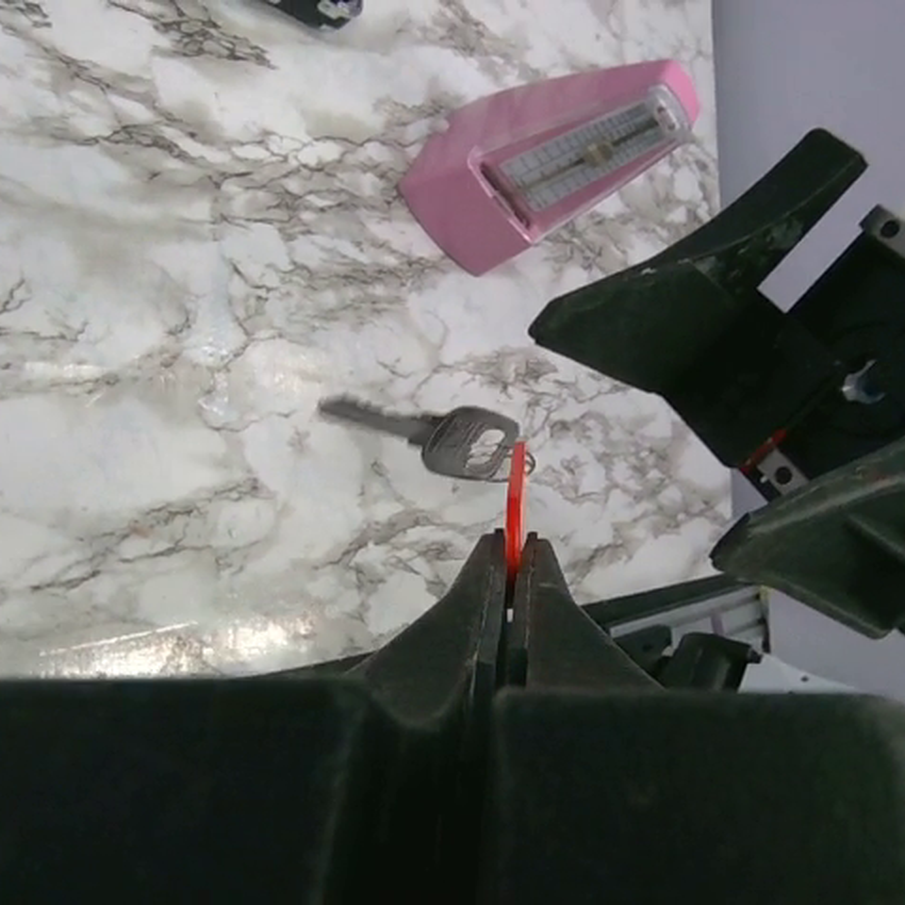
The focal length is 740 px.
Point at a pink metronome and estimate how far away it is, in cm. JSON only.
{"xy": [530, 155], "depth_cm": 48.3}
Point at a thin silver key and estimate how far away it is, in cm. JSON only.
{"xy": [462, 444], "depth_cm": 54.8}
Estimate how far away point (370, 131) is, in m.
0.510
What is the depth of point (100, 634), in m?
0.378
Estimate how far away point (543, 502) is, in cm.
62.6
